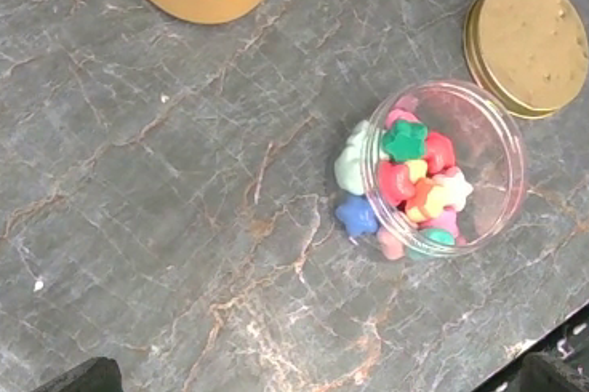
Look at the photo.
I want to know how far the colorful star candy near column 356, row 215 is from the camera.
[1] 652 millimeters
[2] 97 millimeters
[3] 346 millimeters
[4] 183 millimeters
3
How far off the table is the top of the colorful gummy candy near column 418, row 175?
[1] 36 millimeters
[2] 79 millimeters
1
